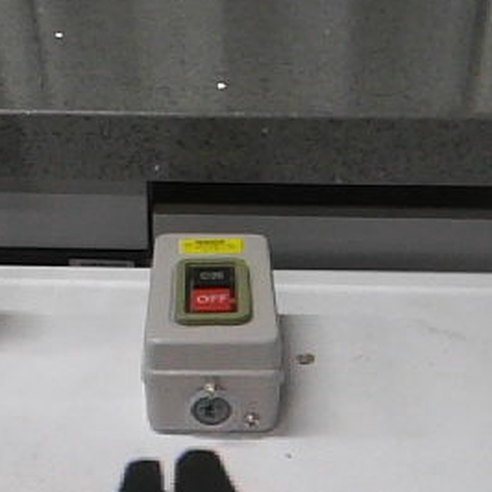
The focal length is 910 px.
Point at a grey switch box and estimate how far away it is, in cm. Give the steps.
Position in the image: (213, 372)
Edge pixels: (145, 332), (280, 332)
Size in the image = 280 - 145 = 135 px
True size ≈ 5.6 cm
Depth = focal length × true size / size in the image = 910 × 5.6 / 135 = 37.7 cm
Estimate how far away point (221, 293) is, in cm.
40.0
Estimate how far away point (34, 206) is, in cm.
52.3
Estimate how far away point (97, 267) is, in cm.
53.2
